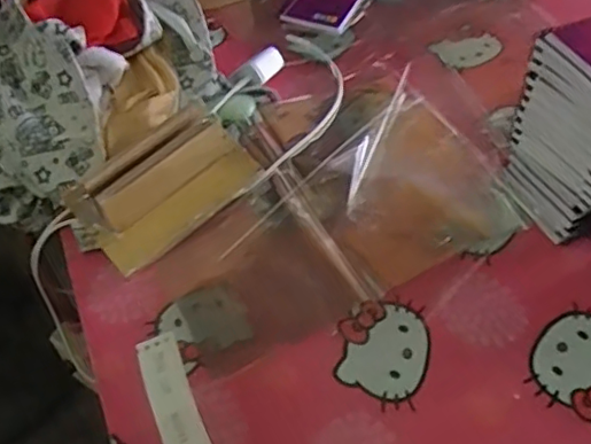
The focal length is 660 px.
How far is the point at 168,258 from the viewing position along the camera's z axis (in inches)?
23.29

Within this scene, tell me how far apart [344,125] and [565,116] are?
0.780 feet

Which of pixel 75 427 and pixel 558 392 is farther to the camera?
pixel 75 427

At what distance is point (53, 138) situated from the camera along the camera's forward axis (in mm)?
620

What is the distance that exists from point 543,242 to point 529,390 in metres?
0.140

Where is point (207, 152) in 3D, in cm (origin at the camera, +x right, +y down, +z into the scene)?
(-8.0, -6.4, 59.4)

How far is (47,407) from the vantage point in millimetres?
1464

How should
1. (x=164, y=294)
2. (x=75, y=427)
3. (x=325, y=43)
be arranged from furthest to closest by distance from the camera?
(x=75, y=427) > (x=325, y=43) > (x=164, y=294)

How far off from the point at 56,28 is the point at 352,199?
325mm

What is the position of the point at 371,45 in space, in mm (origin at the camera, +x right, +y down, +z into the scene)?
(89, -209, 776)

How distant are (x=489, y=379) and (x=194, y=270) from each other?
10.10 inches

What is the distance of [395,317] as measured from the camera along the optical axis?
21.09 inches

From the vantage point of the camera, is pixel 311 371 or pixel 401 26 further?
pixel 401 26

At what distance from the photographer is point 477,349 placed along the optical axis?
0.511 meters

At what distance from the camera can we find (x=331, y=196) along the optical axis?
0.618m

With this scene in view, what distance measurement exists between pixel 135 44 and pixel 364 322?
0.364 metres

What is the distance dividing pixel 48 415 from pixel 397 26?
117.0cm

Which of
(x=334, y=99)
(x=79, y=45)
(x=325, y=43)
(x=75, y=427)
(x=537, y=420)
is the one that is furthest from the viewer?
(x=75, y=427)

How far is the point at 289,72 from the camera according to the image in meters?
0.746

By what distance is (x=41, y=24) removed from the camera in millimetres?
611

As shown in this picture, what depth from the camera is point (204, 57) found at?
691 mm

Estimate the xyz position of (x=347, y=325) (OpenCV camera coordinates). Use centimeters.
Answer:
(4.1, 8.2, 53.2)
